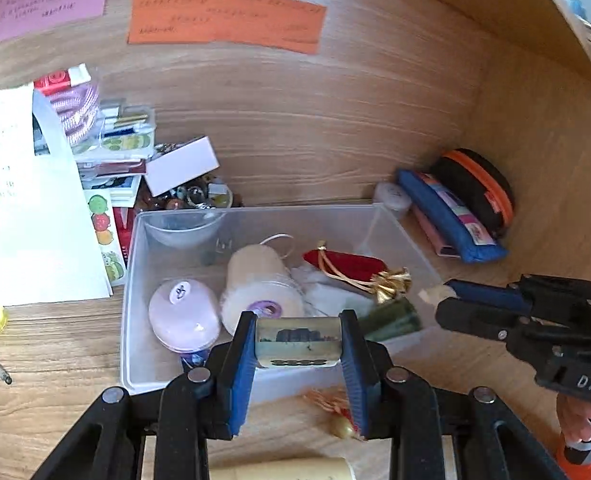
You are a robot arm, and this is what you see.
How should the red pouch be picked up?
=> Gently, by its soft fabric body.
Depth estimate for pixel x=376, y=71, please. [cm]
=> 33.3
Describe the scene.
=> A black gripper with blue pads holds a small pale block with dark printing over a clear plastic bin on a wooden surface. The bin holds a rounded pale pink item, a spool-like item, a red pouch with a gold cord and other small things. Papers, stationery and pouches sit around it, and another black gripper reaches in from the right.
